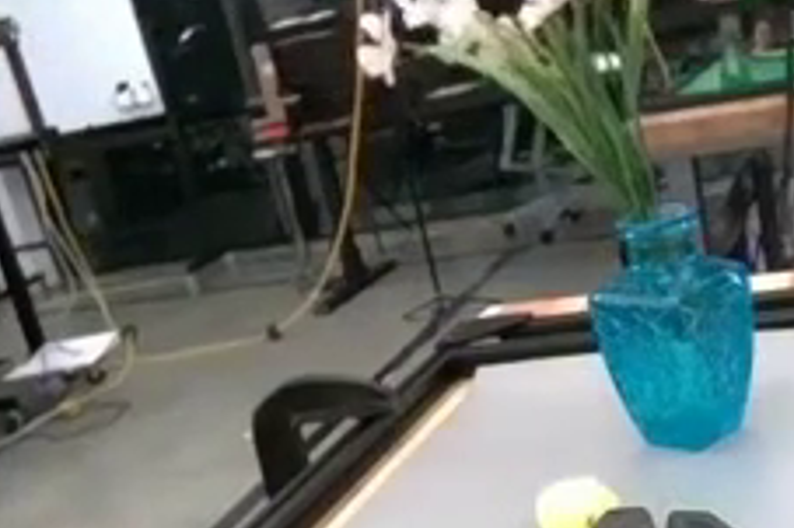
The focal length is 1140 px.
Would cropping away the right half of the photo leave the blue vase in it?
no
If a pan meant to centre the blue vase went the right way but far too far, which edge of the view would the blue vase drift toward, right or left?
left
